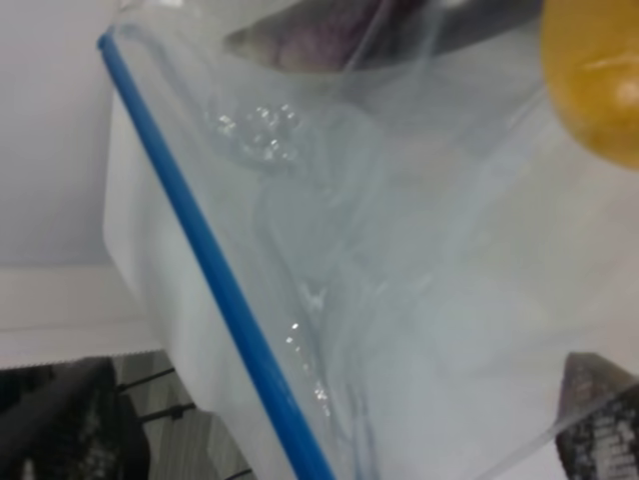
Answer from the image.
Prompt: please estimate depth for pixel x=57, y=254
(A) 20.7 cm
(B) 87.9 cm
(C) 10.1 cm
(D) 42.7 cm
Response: (B) 87.9 cm

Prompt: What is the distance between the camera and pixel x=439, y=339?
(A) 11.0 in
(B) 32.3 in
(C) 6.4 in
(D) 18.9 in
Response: (A) 11.0 in

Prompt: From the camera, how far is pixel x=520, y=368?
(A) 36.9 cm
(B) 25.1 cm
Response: (B) 25.1 cm

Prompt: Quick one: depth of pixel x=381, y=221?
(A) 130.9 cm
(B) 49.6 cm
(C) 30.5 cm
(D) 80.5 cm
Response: (C) 30.5 cm

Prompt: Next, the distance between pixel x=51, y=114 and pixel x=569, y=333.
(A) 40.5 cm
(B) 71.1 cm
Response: (B) 71.1 cm

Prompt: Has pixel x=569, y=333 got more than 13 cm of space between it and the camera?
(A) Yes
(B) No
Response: (A) Yes

